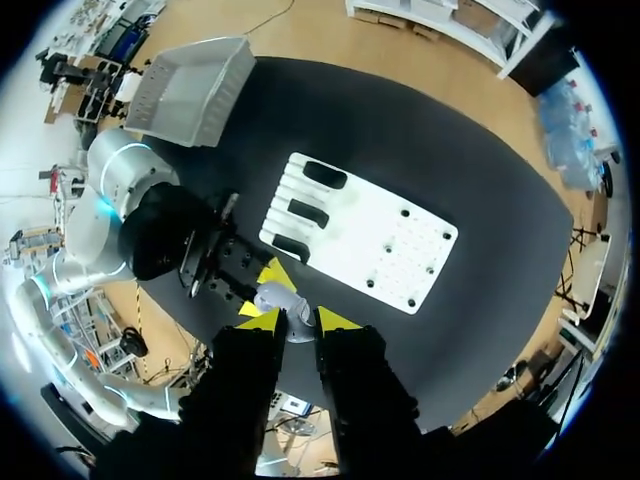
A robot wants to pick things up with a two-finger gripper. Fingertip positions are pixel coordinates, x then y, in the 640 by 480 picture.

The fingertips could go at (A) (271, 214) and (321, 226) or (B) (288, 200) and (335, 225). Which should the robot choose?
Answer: B

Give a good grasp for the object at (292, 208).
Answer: [[305, 225], [316, 200]]

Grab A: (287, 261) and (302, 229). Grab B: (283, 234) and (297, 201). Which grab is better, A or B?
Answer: A

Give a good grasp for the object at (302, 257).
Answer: [[290, 257], [299, 234]]

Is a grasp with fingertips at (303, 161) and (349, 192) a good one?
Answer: Yes

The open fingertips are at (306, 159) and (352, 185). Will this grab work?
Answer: Yes

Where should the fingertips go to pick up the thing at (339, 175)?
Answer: [[320, 191], [332, 162]]

